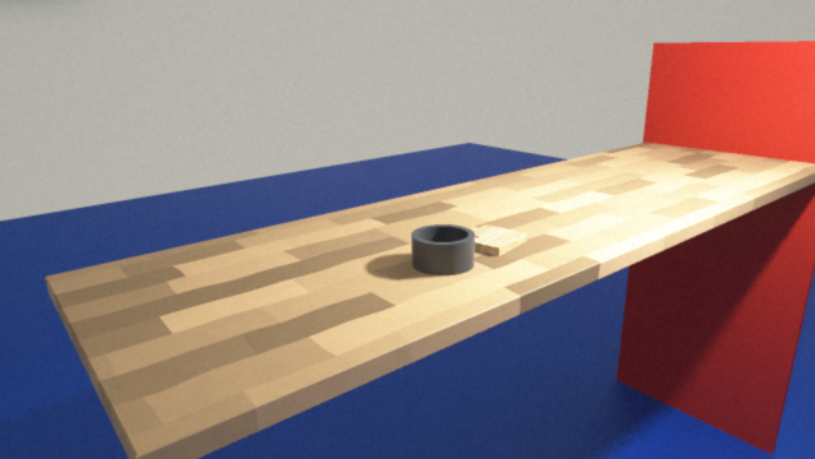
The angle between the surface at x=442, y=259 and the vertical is 0 degrees.
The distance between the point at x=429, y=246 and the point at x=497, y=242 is 5.9 inches.
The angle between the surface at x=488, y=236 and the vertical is 90 degrees.
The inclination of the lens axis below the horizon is 18 degrees.
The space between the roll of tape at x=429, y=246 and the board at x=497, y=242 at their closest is 1.2 inches.
